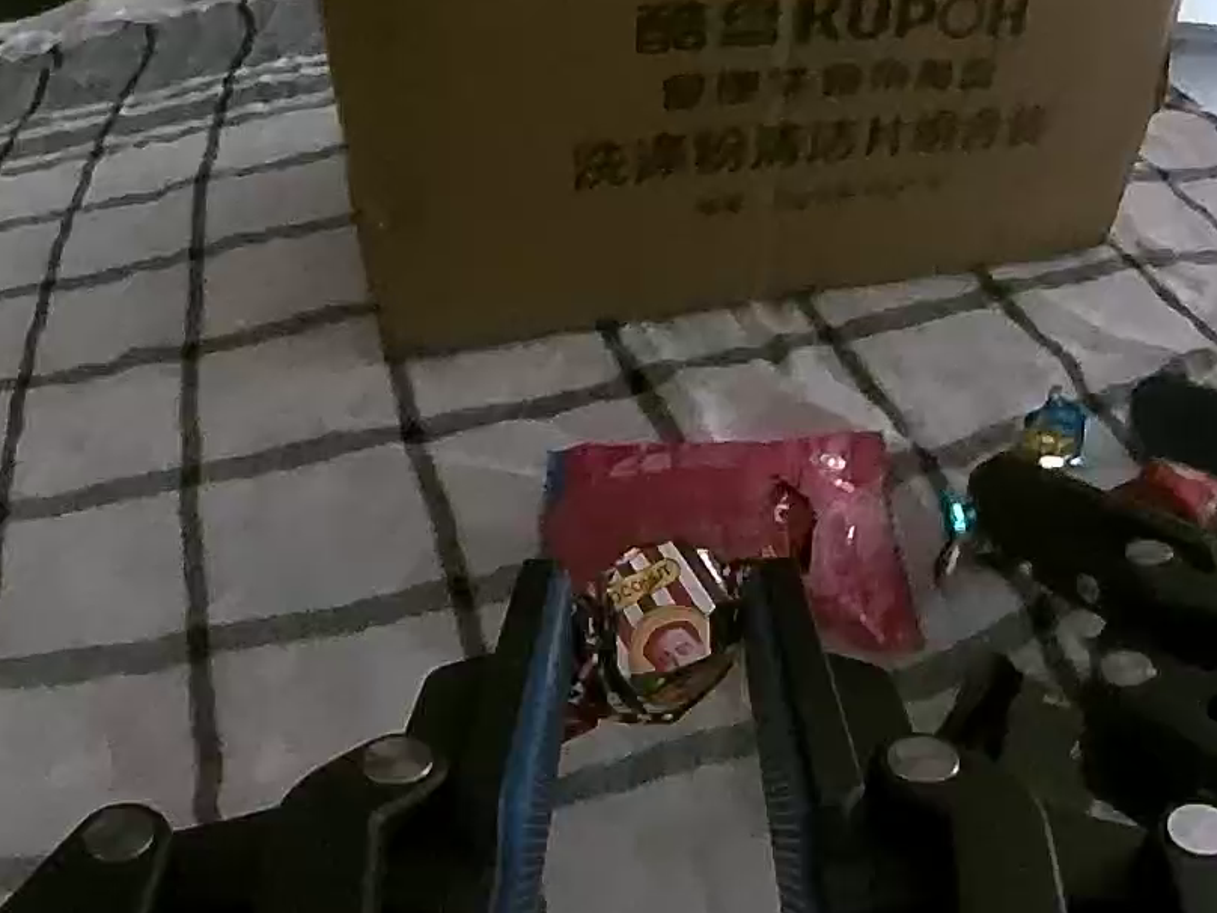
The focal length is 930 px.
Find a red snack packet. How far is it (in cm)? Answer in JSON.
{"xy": [805, 500], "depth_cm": 18.6}
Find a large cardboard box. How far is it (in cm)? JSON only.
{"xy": [687, 11], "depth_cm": 19.4}
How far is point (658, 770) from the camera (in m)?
0.16
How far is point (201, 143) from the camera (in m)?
0.34
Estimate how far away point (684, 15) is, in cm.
19.4
